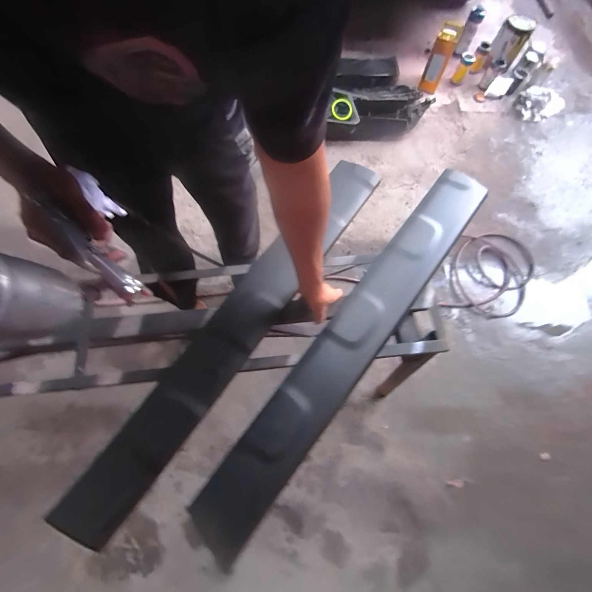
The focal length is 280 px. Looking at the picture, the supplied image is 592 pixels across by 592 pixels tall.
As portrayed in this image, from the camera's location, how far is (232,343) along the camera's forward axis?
2.142ft

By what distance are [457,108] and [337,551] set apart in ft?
6.87

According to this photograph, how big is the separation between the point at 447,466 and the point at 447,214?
85.5 cm

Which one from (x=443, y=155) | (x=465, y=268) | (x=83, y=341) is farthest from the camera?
(x=443, y=155)

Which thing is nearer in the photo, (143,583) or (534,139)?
(143,583)

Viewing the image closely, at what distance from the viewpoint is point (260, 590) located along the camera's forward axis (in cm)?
84.5

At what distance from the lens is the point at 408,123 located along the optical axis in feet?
4.73

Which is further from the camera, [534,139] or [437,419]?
[534,139]

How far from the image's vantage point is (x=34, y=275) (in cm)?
23.9

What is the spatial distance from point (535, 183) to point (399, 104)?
78.6 cm

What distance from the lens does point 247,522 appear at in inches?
19.34

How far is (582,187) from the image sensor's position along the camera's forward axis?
1.38 m

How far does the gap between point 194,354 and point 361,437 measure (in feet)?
2.34

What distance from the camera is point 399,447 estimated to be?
3.364 feet

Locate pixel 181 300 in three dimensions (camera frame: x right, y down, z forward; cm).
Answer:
(-41.2, 1.7, 100.7)

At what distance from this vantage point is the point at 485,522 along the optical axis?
35.19 inches

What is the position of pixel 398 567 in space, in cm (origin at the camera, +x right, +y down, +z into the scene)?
(33.3, 88.3, 91.4)

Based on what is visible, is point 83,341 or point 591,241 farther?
point 591,241

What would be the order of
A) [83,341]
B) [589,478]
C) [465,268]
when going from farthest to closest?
1. [465,268]
2. [589,478]
3. [83,341]

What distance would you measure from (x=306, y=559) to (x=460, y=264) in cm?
128.6

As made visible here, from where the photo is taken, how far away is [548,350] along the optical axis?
111.6 centimetres

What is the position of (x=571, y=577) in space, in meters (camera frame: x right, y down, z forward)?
(0.842, 0.861, 0.860)

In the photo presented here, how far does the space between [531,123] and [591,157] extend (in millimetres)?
354
